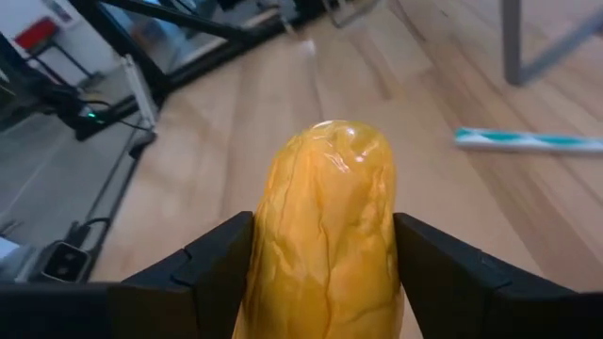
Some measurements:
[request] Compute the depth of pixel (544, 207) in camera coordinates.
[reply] It's roughly 199 millimeters from the lens.
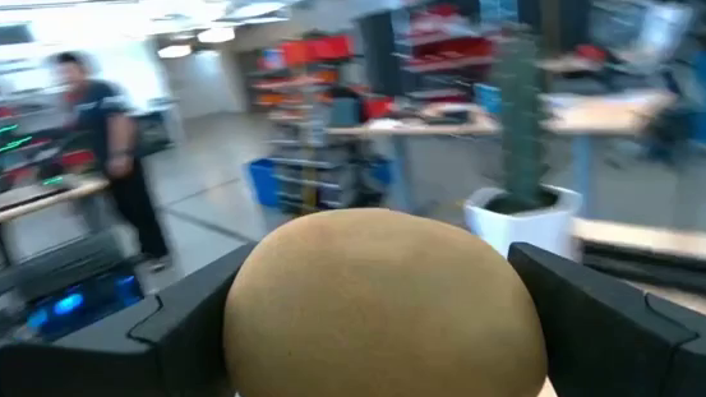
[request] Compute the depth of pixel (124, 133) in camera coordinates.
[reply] It's roughly 2370 millimeters from the lens.
